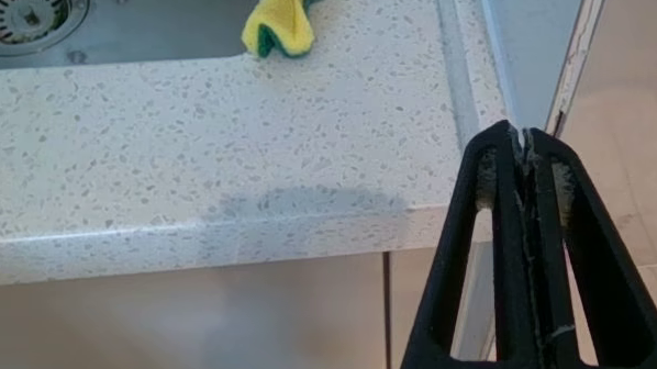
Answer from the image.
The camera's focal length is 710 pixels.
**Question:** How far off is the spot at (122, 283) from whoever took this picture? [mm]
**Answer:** 363 mm

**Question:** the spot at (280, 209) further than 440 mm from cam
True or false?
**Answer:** false

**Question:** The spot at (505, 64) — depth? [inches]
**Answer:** 11.1 in

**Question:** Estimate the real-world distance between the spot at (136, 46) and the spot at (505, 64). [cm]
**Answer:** 44.9 cm

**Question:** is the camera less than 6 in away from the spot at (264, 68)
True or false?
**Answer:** false

